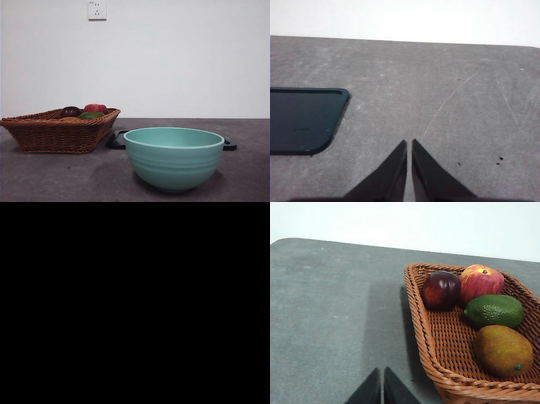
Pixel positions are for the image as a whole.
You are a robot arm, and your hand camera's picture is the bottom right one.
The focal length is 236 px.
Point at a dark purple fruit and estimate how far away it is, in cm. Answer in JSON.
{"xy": [441, 289], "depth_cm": 36.6}
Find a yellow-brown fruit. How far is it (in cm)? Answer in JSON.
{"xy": [503, 350], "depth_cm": 25.5}
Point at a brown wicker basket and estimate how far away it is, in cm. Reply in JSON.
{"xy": [431, 349], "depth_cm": 22.6}
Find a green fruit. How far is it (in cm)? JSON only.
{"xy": [494, 310], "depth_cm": 32.7}
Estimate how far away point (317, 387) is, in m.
0.251
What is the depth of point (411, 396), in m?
0.091
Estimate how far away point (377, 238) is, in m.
0.688
